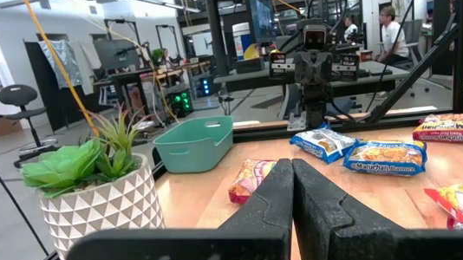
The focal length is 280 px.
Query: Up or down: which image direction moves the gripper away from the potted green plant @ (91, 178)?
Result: up
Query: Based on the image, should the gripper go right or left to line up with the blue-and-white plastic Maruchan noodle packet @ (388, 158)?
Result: right
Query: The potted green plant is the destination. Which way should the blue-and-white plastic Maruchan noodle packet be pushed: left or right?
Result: left
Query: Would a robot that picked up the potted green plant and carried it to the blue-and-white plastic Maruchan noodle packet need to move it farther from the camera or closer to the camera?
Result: farther
